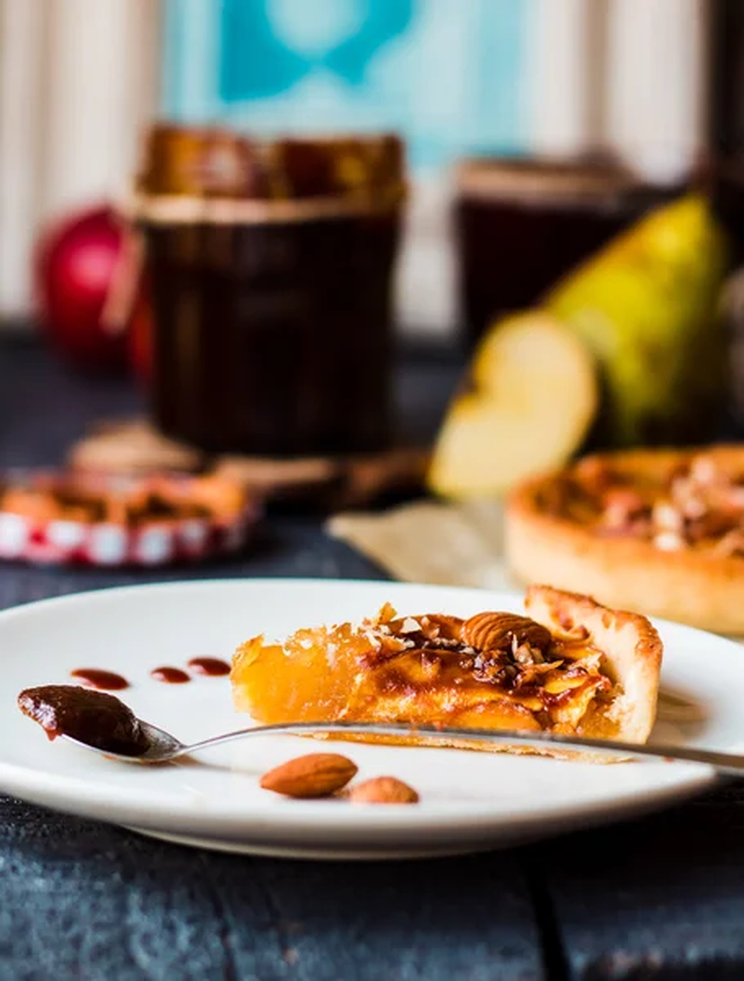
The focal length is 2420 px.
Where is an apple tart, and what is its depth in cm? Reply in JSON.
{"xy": [466, 672], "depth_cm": 54.8}
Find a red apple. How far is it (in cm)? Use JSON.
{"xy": [82, 286], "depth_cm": 103.0}
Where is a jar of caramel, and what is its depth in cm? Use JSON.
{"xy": [270, 290], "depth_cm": 79.6}
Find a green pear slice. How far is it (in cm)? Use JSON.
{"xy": [515, 407], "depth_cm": 80.8}
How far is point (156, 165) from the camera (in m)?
0.805
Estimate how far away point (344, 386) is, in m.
0.815
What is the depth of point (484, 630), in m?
0.557
